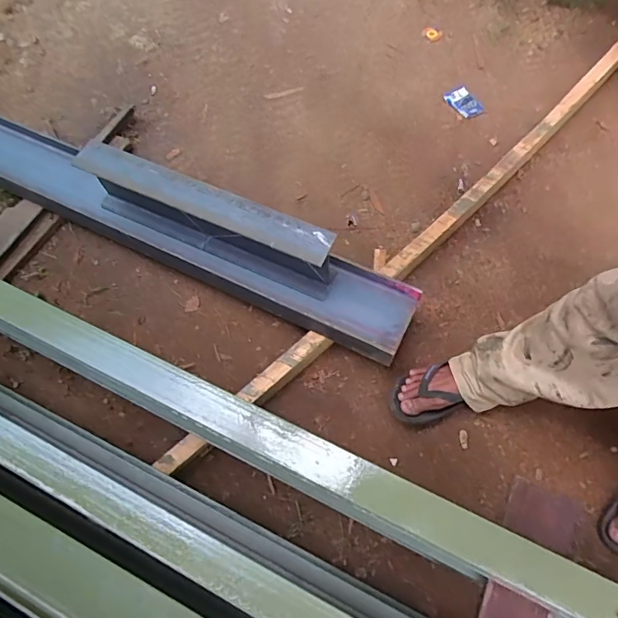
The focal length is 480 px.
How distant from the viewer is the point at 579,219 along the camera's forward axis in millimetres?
1195

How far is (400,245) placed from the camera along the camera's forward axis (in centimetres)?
116.1

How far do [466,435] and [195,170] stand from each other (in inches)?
37.16

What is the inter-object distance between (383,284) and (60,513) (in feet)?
2.242

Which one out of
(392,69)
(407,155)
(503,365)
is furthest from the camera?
(392,69)

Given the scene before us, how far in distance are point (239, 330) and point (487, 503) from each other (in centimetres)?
61.5

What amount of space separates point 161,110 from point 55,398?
33.14 inches

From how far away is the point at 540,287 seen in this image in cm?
109.8

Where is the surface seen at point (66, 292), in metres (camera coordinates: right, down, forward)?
(-0.576, -0.038, 1.141)

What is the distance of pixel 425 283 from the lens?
1121 millimetres

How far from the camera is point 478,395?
2.966 feet

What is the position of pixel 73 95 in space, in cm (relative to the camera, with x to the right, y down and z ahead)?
(-69.3, -62.8, 141.8)

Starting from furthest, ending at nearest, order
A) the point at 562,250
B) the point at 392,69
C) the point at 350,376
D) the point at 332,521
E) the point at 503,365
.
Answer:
1. the point at 392,69
2. the point at 562,250
3. the point at 350,376
4. the point at 332,521
5. the point at 503,365

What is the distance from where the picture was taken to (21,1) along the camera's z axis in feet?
5.171

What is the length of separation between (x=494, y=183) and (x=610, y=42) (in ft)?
2.474

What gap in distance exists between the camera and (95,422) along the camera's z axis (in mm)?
1030

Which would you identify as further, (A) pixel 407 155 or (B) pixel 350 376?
(A) pixel 407 155

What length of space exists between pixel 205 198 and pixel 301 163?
422 millimetres

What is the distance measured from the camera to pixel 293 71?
1.419 meters

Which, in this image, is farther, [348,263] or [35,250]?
[35,250]

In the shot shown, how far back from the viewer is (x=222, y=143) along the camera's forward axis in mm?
1316

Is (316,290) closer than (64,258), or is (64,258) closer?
(316,290)

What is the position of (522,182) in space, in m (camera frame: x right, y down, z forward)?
(0.551, -0.326, 1.241)
